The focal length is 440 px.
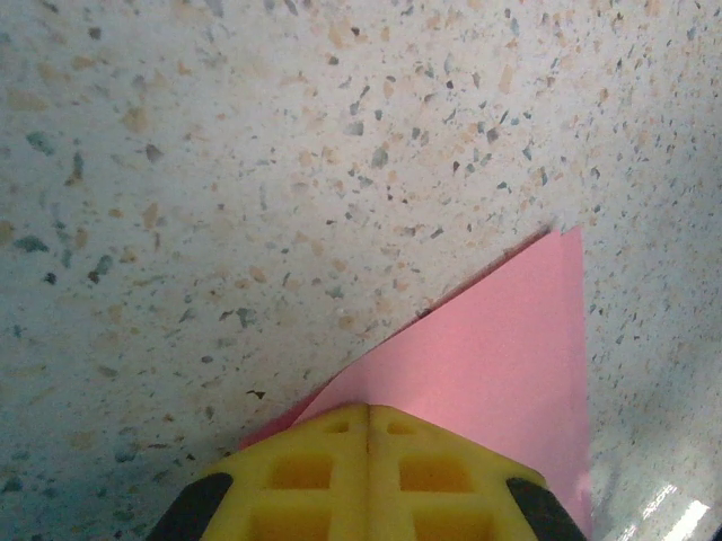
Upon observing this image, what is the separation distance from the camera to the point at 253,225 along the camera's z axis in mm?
70

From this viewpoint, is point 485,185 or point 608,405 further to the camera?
point 608,405

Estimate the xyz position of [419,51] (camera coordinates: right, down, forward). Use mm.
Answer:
(10, -39, 78)

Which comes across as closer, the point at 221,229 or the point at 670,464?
the point at 221,229

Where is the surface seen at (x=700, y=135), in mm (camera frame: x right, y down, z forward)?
(112, -44, 143)

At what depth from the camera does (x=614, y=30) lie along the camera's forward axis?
106 millimetres

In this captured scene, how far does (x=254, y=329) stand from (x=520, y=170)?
0.227 ft

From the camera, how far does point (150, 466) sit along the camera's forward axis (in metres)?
0.071

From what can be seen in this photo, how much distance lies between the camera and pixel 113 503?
69 mm

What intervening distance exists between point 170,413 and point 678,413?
224mm

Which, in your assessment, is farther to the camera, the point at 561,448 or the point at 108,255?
the point at 561,448

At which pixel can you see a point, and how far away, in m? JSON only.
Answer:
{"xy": [553, 241], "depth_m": 0.114}

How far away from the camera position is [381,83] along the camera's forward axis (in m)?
0.076

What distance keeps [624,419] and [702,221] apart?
81 mm

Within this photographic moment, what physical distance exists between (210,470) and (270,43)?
0.065 metres

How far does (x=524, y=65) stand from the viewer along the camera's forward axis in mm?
93

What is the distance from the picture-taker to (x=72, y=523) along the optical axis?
0.067 meters

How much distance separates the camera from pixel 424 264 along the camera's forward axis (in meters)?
0.092
